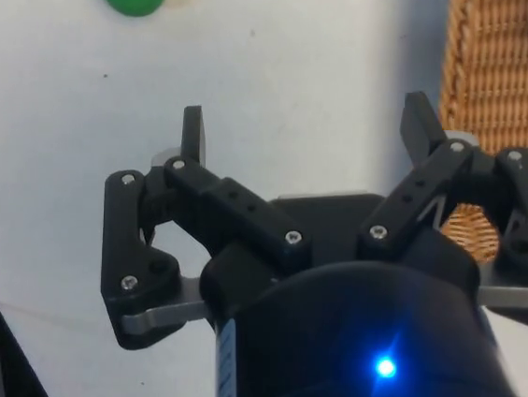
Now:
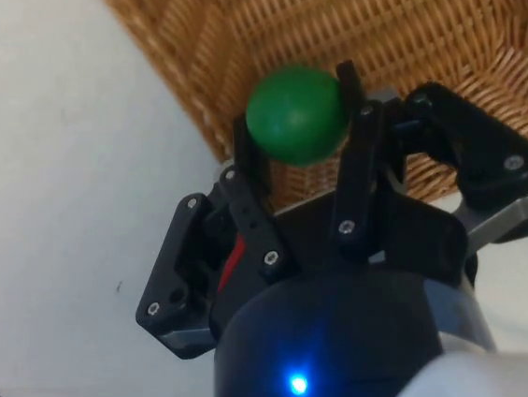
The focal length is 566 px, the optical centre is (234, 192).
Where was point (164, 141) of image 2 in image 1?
[338, 173]
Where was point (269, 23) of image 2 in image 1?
[482, 126]
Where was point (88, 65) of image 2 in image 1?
[329, 103]
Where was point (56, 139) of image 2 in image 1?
[260, 145]
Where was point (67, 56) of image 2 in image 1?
[319, 92]
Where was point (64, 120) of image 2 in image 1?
[279, 133]
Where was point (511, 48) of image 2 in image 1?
out of view
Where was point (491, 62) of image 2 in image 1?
out of view
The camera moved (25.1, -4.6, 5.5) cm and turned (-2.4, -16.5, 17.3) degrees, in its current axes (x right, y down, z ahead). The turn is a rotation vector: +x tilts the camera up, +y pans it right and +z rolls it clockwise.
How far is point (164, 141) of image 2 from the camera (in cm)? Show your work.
In image 1: (338, 173)
Lens distortion: small
Without the rotation = (338, 173) rotated by (2.4, 16.5, -17.3) degrees = (504, 87)
Disparity in x = 504 − 164 = 340 px
Pixels from centre = 504 − 234 = 270 px
Depth = (focal length × move right − pixels from centre × move ahead) ÷ disparity = (566 × 25.1 − 270 × 5.5) ÷ 340 = (14206.6 − 1485) ÷ 340 = 12721.6 ÷ 340 = 37.4 cm
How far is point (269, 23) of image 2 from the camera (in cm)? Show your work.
In image 1: (482, 126)
Lens distortion: small
Without the rotation = (482, 126) rotated by (2.4, 16.5, -17.3) degrees = (668, -26)
Disparity in x = 668 − 269 = 399 px
Pixels from centre = 668 − 234 = 434 px
Depth = (focal length × move right − pixels from centre × move ahead) ÷ disparity = (566 × 25.1 − 434 × 5.5) ÷ 399 = (14206.6 − 2387) ÷ 399 = 11819.6 ÷ 399 = 29.6 cm
